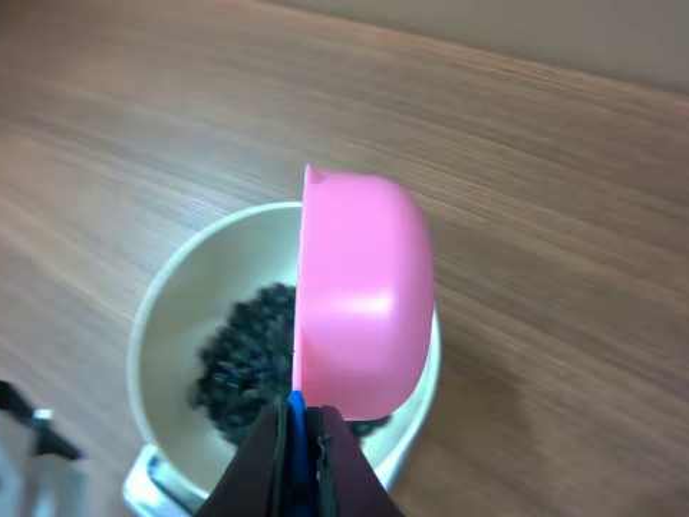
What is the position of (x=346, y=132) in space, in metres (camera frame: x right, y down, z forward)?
(0.001, -0.114, 0.424)

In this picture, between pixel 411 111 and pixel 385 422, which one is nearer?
pixel 385 422

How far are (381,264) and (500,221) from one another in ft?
0.894

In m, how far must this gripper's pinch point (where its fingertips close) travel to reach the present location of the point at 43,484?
0.130

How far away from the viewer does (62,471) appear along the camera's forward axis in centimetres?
17.2

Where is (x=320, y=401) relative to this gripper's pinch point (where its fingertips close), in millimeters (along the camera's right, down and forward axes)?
(3, 1, 22)

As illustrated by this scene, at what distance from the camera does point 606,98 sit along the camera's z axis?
0.398 m

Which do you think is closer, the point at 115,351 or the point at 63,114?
the point at 115,351

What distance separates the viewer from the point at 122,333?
373 millimetres

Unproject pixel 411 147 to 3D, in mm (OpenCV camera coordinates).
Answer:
(56, -96, 407)

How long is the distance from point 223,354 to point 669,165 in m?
0.352

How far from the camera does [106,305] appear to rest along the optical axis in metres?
0.386

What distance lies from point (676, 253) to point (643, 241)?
0.020 meters

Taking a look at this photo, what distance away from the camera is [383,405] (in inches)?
4.79

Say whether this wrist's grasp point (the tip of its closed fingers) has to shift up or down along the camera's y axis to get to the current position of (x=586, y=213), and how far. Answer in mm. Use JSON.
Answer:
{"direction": "up", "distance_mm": 68}

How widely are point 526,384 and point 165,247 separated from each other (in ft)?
0.999

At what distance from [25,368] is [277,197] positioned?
262 mm

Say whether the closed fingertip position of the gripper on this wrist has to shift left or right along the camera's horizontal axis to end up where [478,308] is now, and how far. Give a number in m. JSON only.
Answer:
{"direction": "right", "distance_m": 0.103}

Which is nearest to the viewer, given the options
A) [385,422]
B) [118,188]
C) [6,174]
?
[385,422]

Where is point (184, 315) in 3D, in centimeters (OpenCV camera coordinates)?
(-10.1, 3.6, 28.7)

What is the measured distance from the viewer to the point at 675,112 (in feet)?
1.258

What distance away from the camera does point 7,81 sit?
0.540 m

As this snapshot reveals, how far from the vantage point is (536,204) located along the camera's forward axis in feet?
1.207

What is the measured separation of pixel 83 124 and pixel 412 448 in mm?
464

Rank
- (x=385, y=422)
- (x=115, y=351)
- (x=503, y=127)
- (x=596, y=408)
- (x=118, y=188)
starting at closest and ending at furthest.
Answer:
(x=385, y=422) → (x=596, y=408) → (x=115, y=351) → (x=503, y=127) → (x=118, y=188)

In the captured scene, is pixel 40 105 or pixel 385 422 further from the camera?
pixel 40 105

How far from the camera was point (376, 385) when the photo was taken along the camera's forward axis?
0.386 feet
